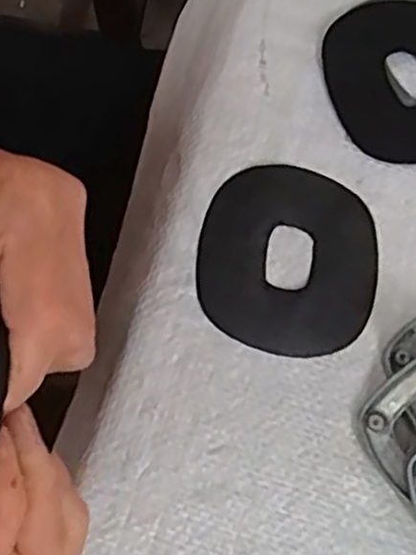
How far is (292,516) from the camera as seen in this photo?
0.298m

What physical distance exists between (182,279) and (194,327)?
0.021 meters

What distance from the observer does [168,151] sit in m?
0.346

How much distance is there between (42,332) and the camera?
7.93 inches

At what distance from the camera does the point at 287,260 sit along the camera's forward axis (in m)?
0.319

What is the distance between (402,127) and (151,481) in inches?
7.55

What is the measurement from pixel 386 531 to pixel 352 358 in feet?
0.220

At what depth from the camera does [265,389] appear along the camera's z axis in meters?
0.307

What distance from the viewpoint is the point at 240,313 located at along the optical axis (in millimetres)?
309

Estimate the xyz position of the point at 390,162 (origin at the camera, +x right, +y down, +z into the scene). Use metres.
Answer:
(0.083, -0.054, 0.330)

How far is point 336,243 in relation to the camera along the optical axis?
32.0 cm

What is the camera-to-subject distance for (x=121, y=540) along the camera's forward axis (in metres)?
0.288

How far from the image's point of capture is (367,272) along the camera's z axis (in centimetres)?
32.1

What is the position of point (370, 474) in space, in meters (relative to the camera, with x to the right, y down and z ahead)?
(0.064, 0.077, 0.305)

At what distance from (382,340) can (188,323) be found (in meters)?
0.083

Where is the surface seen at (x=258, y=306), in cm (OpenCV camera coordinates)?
(2.1, 1.1, 31.0)
